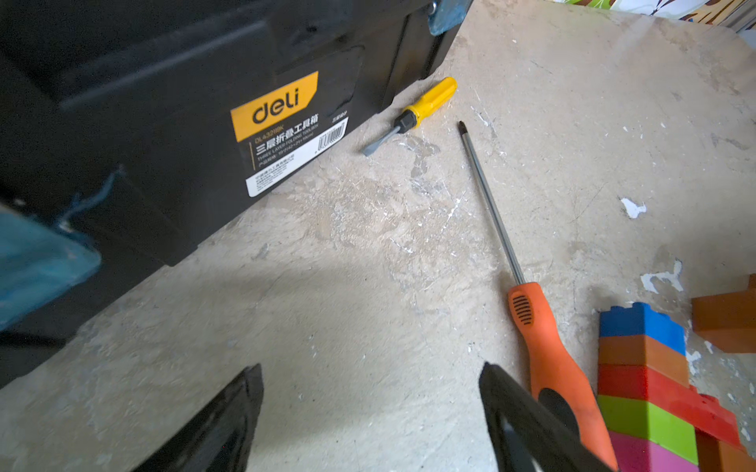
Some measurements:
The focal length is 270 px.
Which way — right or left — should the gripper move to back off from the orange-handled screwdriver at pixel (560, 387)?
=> left
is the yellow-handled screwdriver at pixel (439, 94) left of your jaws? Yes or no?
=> no
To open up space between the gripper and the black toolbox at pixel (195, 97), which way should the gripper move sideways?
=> right
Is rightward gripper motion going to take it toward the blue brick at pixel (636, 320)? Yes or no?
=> yes
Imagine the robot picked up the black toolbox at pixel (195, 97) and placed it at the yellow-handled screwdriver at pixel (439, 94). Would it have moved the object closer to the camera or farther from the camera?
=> farther
